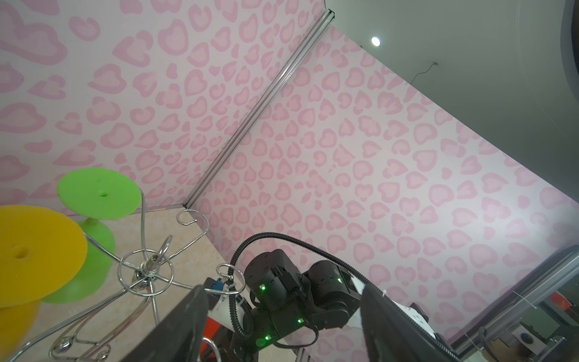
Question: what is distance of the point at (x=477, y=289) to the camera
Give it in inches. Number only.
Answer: 25.0

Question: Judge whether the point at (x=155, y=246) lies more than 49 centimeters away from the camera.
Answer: Yes.

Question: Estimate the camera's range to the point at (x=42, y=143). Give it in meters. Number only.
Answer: 0.407

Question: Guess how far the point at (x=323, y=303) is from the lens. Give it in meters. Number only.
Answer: 0.304

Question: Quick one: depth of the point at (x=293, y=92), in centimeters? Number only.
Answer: 82.6

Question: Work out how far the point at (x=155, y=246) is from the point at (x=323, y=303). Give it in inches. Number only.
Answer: 22.9

